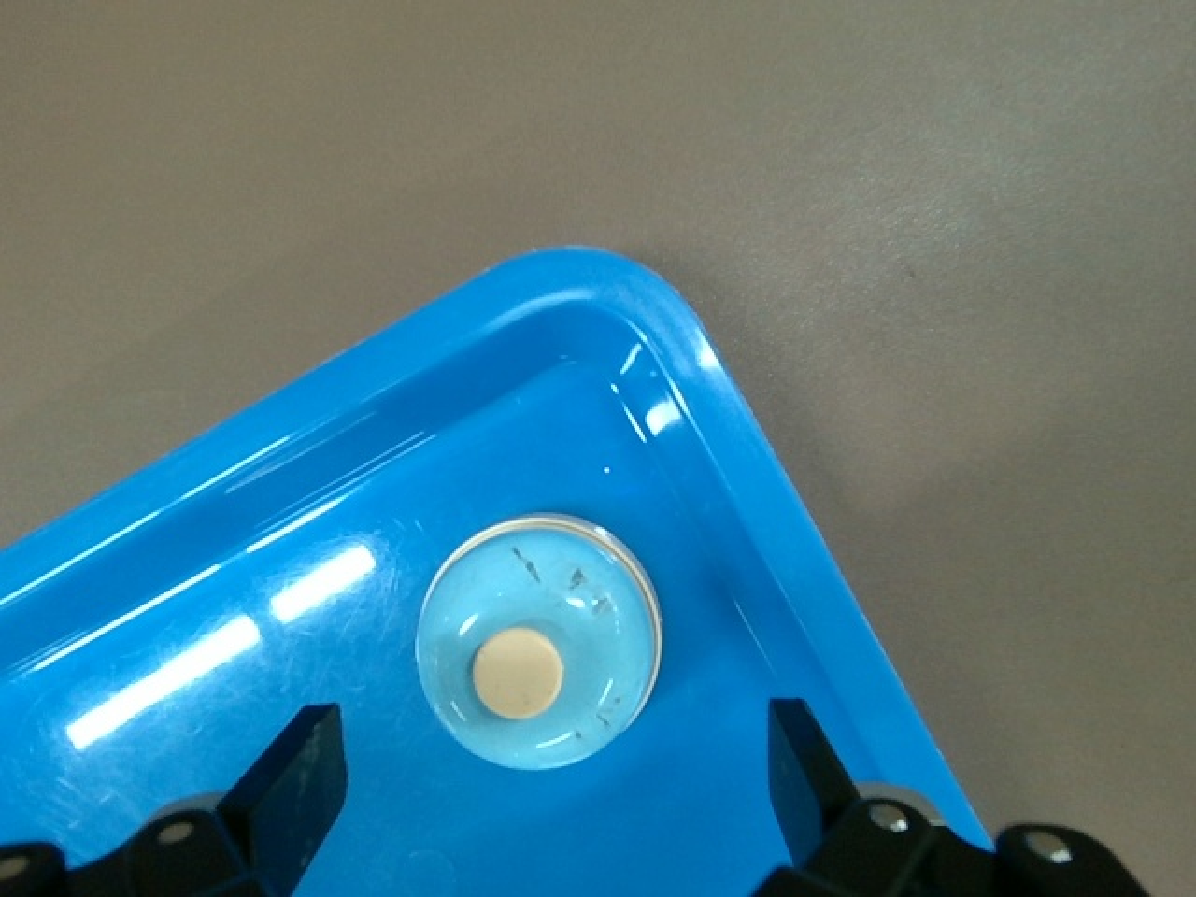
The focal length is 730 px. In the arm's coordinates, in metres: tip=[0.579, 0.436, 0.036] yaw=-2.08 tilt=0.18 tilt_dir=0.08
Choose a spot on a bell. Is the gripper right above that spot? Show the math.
Bell: at (537, 638)
Going straight down, the gripper lands at: (555, 711)
Gap right in the image ≈ -0.004 m
Gap up in the image ≈ 0.017 m
Image right, in the arm's axes = (cos(yaw), sin(yaw)) = (cos(-2.08), sin(-2.08)) = (-0.487, -0.873)
Image up, in the arm's axes = (-sin(yaw), cos(yaw)) = (0.873, -0.487)
Move = gap right × image right + gap up × image up = -0.004 × (-0.487, -0.873) + 0.017 × (0.873, -0.487) = (0.017, -0.005) m
New position = tip + move = (0.579, 0.436) + (0.017, -0.005) = (0.596, 0.431) m
Length of the move = √(0.017² + (-0.005)²) = 0.018 m
Lined up (within 0.02 m)? 0.018 < 0.02, so yes
